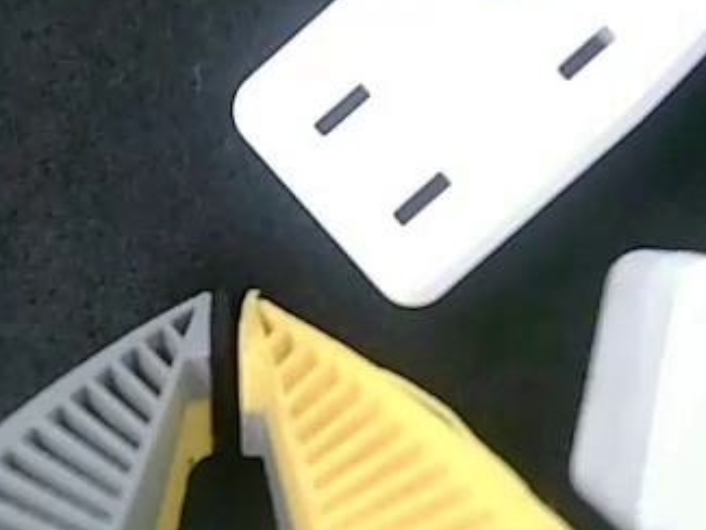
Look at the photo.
### Tell me the distance from the viewpoint to the flat white outlet socket located at (492, 79).
a: 7.7 in
b: 3.8 in
b

### If you stretched a string from the flat white outlet socket located at (492, 79) straight to pixel (205, 322), how long would it be?
a: 3.8 in
b: 1.7 in
b

### What's the camera's distance to pixel (353, 222)?
a: 5.7 in
b: 2.6 in
c: 3.9 in
d: 8.4 in
c

### Camera distance of pixel (259, 392)?
a: 9.2 in
b: 4.3 in
c: 19.6 in
b

### Estimate how far from the lens pixel (446, 87) is.
a: 3.8 in
b: 2.0 in
a

### Could you check if pixel (205, 322) is closer to the camera than 8 in?
a: No
b: Yes
b

